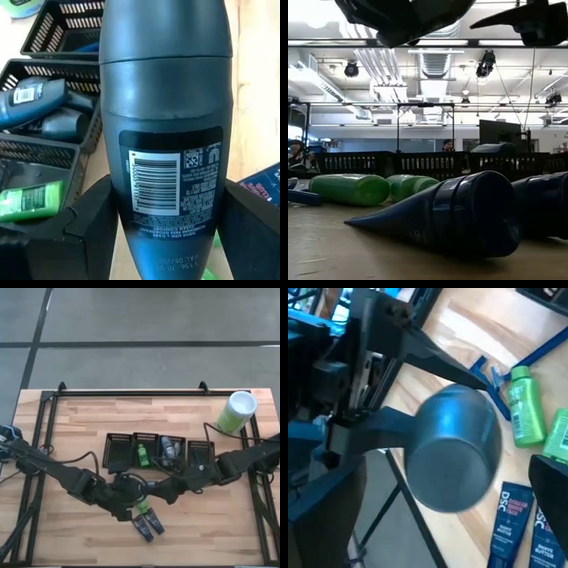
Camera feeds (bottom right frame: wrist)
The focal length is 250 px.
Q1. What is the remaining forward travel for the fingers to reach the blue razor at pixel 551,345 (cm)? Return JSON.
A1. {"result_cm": 22.5}

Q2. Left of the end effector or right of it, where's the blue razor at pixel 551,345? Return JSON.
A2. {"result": "right"}

